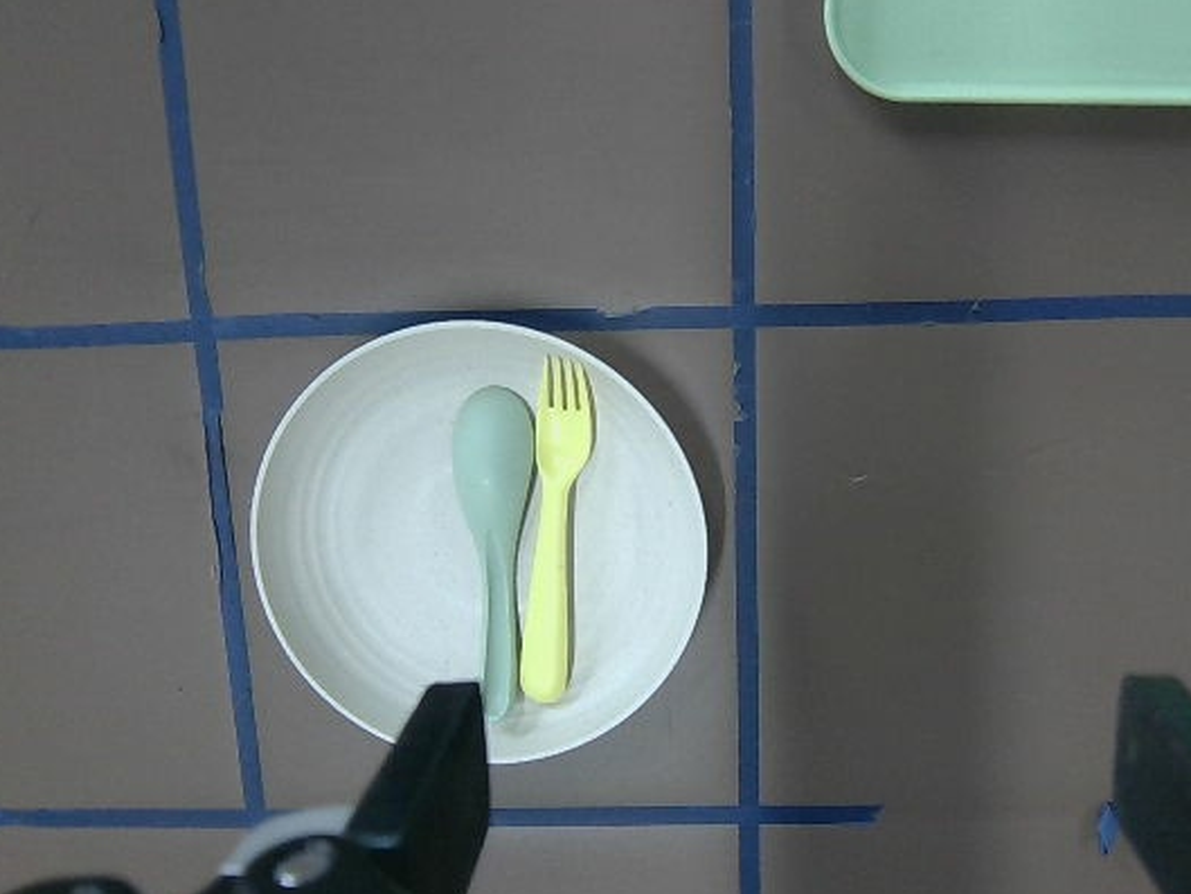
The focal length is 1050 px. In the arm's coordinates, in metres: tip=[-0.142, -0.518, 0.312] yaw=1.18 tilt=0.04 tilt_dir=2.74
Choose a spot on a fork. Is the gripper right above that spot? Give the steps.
Fork: pixel (566, 406)
Where the gripper would land: (765, 425)
Error right in the image: about -0.087 m
Error up in the image: about 0.012 m
Image right, in the arm's axes = (cos(yaw), sin(yaw)) = (cos(1.18), sin(1.18)) = (0.381, 0.925)
Image up, in the arm's axes = (-sin(yaw), cos(yaw)) = (-0.925, 0.381)
Move = error right * image right + error up * image up = -0.087 * (0.381, 0.925) + 0.012 * (-0.925, 0.381) = (-0.044, -0.076) m
Goal = tip + move = (-0.142, -0.518) + (-0.044, -0.076) = (-0.186, -0.594) m
Length of the move = sqrt((-0.044)^2 + (-0.076)^2) = 0.088 m
Lined up (within 0.02 m)? 0.088 >= 0.02, so no
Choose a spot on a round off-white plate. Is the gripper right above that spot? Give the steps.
Round off-white plate: pixel (368, 570)
Where the gripper would land: (765, 425)
Error right in the image: about -0.184 m
Error up in the image: about -0.064 m
Image right, in the arm's axes = (cos(yaw), sin(yaw)) = (cos(1.18), sin(1.18)) = (0.381, 0.925)
Image up, in the arm's axes = (-sin(yaw), cos(yaw)) = (-0.925, 0.381)
Move = error right * image right + error up * image up = -0.184 * (0.381, 0.925) + (-0.064) * (-0.925, 0.381) = (-0.011, -0.195) m
Goal = tip + move = (-0.142, -0.518) + (-0.011, -0.195) = (-0.153, -0.713) m
Length of the move = sqrt((-0.011)^2 + (-0.195)^2) = 0.195 m
Lined up (within 0.02 m)? 0.195 >= 0.02, so no
